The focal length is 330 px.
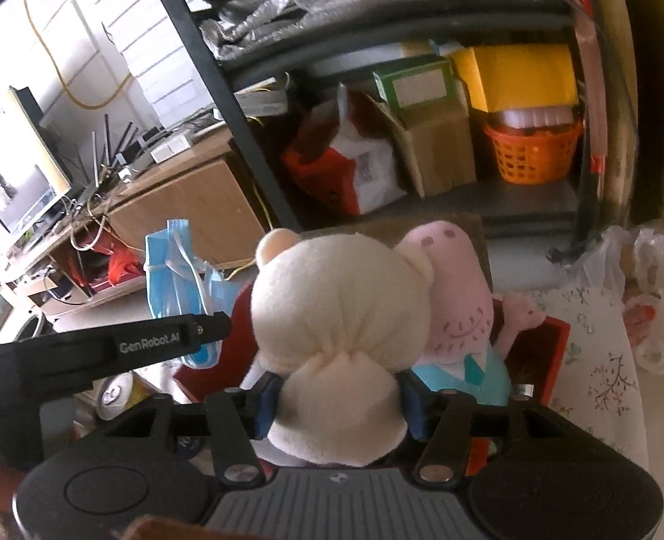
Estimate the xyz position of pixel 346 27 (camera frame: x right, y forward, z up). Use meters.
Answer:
(0.017, 0.346, 0.317)

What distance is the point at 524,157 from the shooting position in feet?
1.69

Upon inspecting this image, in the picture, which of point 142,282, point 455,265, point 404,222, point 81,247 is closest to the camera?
point 455,265

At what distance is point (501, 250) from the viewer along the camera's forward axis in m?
0.59

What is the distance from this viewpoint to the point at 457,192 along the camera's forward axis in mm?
602

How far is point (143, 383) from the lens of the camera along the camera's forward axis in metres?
0.24

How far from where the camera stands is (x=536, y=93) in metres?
0.40

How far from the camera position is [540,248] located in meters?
0.57

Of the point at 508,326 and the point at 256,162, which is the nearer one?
the point at 508,326

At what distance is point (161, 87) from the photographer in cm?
72.3

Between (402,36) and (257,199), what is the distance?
1.258 ft

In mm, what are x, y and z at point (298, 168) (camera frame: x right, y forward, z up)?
(-58, 553, 176)

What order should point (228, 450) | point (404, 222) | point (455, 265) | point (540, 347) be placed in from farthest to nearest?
point (404, 222), point (540, 347), point (455, 265), point (228, 450)

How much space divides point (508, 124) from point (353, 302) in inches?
22.65

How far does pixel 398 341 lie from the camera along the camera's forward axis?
0.12m

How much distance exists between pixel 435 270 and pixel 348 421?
0.280ft

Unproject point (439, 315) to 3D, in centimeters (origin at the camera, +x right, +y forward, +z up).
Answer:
(5.6, 16.5, -2.3)

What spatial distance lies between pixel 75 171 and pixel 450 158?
45.56 inches

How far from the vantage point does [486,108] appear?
1.407 feet

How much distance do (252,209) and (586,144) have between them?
22.98 inches

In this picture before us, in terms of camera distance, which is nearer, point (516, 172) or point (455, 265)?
point (455, 265)

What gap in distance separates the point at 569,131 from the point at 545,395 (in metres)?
0.54

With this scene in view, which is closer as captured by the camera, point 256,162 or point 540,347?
point 540,347
